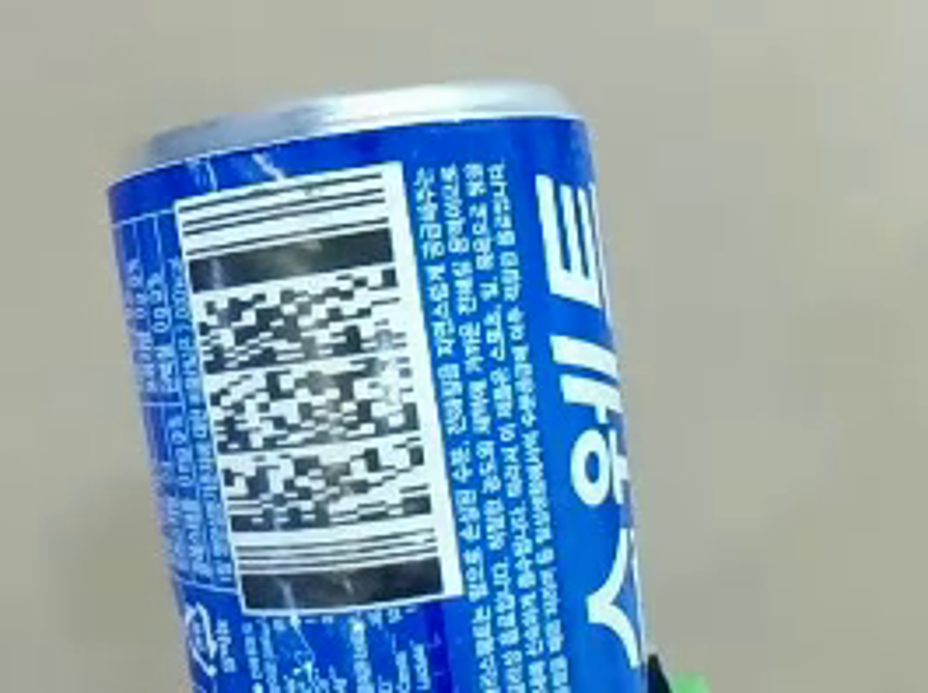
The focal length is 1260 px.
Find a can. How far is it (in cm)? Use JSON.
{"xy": [362, 278], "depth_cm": 11.3}
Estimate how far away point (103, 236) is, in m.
0.341
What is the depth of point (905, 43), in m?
0.383
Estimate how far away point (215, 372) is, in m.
0.118
